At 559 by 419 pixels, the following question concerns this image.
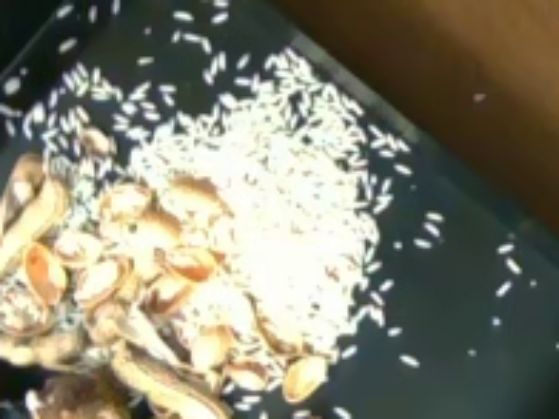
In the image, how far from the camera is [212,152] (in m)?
0.359

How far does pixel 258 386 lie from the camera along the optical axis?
358mm

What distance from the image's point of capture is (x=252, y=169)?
14.03 inches

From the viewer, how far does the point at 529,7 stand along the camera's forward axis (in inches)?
13.18

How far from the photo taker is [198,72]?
0.358 m

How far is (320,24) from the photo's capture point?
0.351 m

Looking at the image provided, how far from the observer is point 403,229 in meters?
0.347

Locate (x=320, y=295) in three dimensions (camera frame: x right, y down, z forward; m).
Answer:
(0.017, 0.031, 0.354)

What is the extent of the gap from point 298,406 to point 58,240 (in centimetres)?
10.7

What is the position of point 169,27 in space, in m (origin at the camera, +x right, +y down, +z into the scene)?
(-0.039, -0.068, 0.359)

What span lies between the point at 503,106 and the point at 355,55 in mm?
59

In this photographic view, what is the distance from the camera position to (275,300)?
35.6cm

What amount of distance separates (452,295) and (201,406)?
9.8cm

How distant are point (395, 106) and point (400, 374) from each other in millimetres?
100

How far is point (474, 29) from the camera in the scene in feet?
1.114

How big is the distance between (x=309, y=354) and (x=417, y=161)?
82 millimetres

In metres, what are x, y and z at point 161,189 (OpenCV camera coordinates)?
(-0.041, -0.008, 0.363)

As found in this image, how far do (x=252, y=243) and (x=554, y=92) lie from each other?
0.413ft
